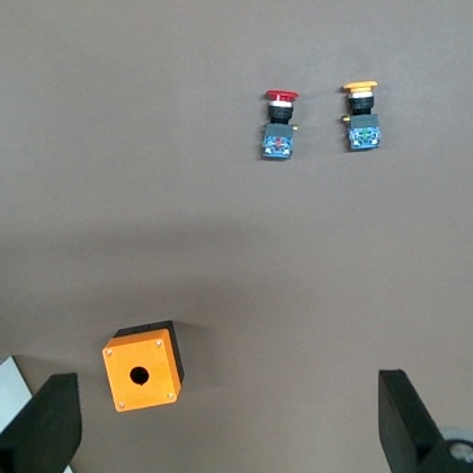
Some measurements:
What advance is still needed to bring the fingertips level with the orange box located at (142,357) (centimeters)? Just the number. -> 39.2
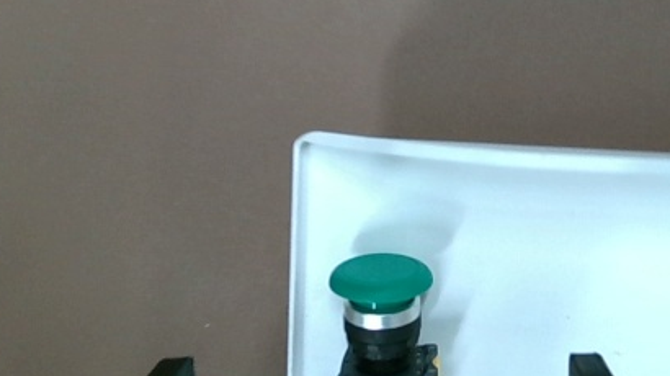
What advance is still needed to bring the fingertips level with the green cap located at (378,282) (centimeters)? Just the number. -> 6.9
